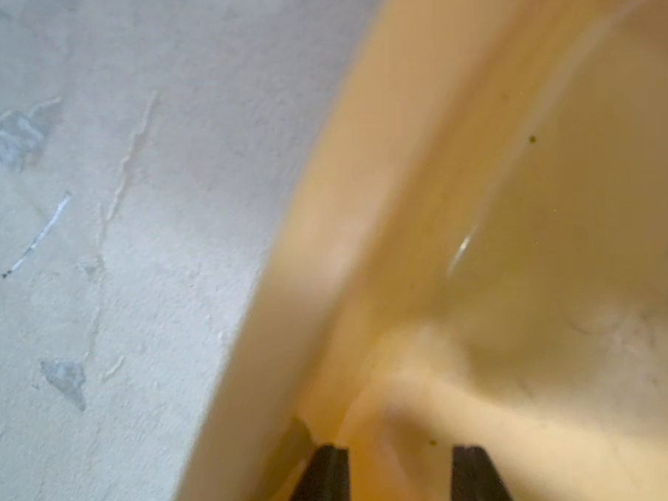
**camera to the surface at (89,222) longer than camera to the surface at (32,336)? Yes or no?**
No

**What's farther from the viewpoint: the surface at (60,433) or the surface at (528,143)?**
surface at (60,433)

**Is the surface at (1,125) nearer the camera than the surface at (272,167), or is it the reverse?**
surface at (272,167)

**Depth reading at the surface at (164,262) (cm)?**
13.4

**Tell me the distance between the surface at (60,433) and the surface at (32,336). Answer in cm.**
3.5

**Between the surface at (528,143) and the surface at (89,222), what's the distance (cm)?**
11.1

